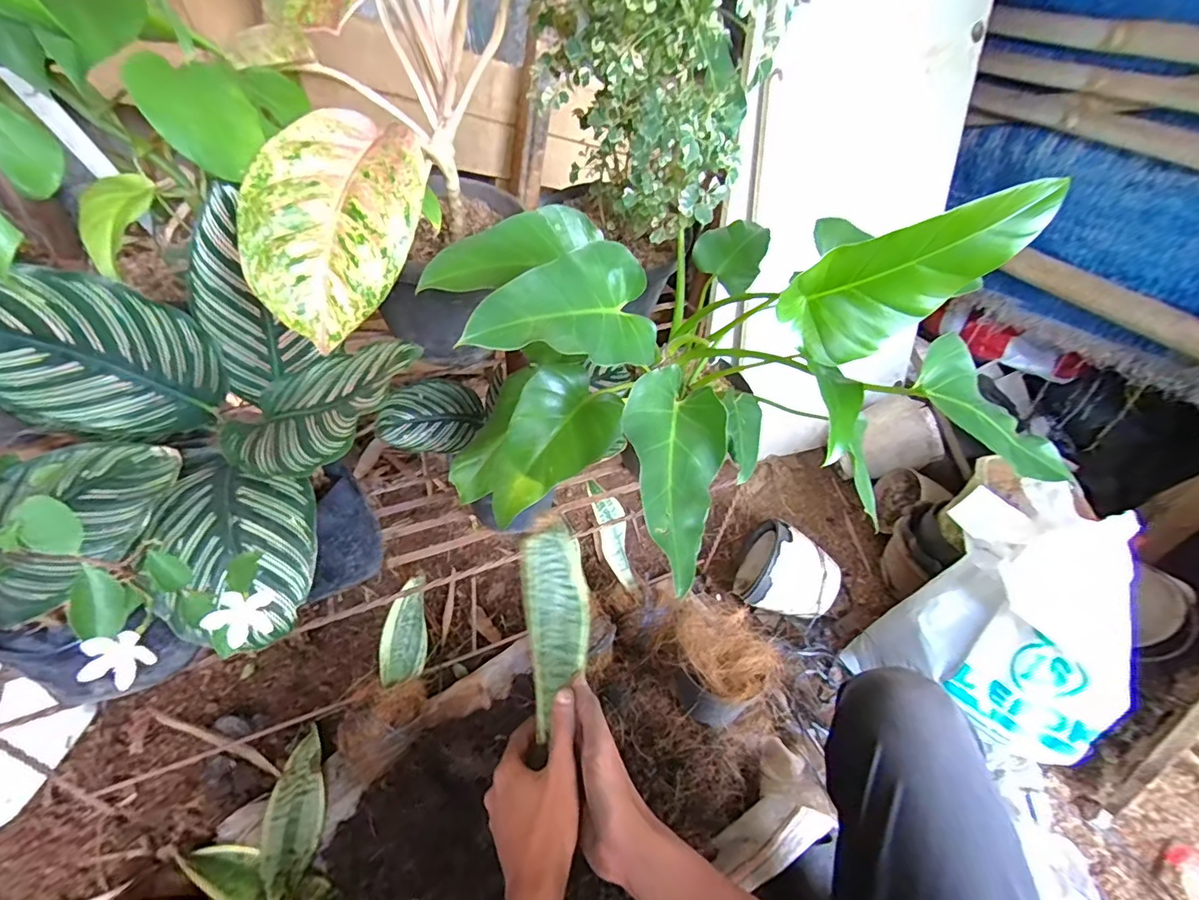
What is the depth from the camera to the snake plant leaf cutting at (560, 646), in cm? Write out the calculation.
Opposite edges: (530, 535), (548, 741)
Real size across the view ~ 19.6 cm
Apparent size = sqrt((548 - 530)**2 + (741 - 535)**2) = 207 px
Focal length ~ 520 px
Depth = focal length * real size / apparent size = 520 * 19.6 / 207 = 49.2 cm
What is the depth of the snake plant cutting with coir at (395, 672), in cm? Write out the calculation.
Opposite edges: (425, 579), (346, 761)
Real size across the view ~ 29.3 cm
Apparent size = sqrt((425 - 346)**2 + (761 - 579)**2) = 198 px
Depth = focal length * real size / apparent size = 520 * 29.3 / 198 = 76.9 cm
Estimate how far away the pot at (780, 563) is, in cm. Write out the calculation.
Opposite edges: (742, 554), (839, 593)
Real size across the view ~ 20.5 cm
Apparent size = sqrt((839 - 742)**2 + (593 - 554)**2) = 105 px
Depth = focal length * real size / apparent size = 520 * 20.5 / 105 = 101.5 cm
